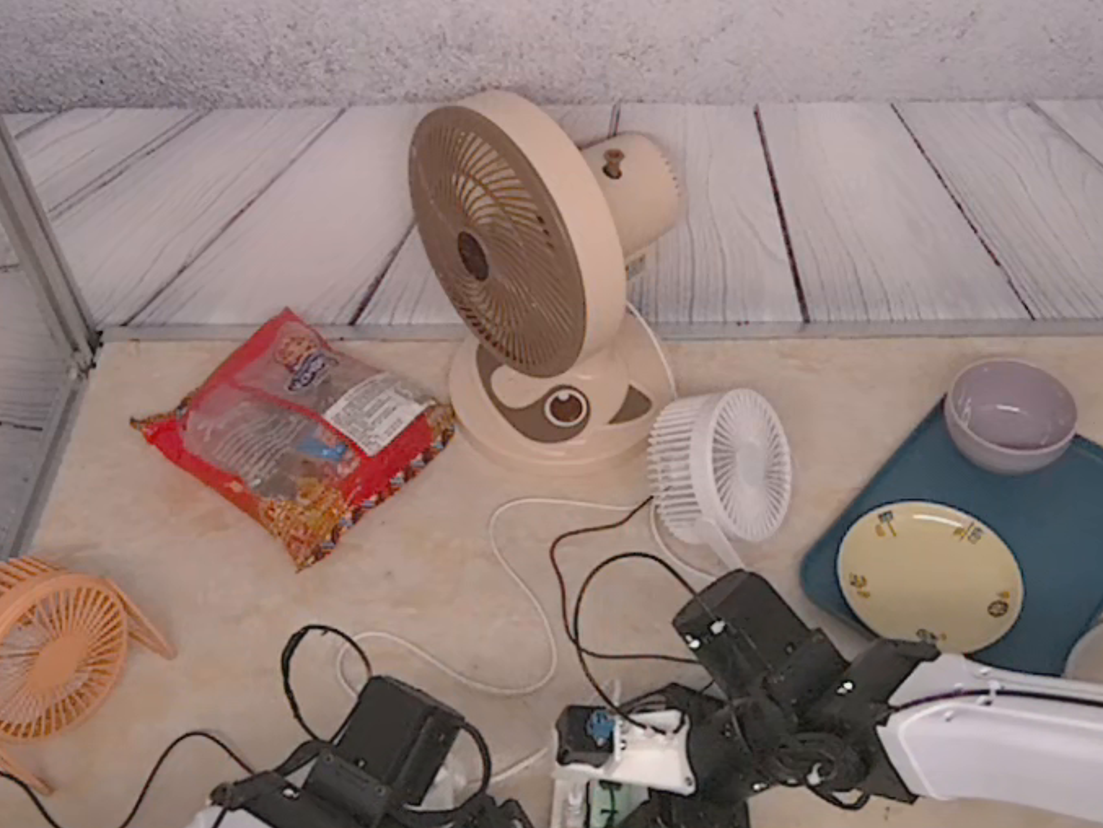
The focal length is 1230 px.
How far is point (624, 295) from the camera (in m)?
0.953
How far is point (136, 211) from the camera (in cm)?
116.3
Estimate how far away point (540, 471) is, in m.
1.114
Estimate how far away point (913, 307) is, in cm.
126.3
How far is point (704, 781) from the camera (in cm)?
76.9
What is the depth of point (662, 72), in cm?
105.9
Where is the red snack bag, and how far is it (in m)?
(303, 431), 1.077 m
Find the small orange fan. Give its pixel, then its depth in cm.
(18, 649), 88.2 cm
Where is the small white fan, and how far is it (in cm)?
(720, 466), 98.5 cm
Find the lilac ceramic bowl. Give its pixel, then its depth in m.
(1002, 416), 1.118 m
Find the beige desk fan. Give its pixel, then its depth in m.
(528, 238), 0.933 m
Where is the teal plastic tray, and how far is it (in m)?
(1082, 522), 1.076 m
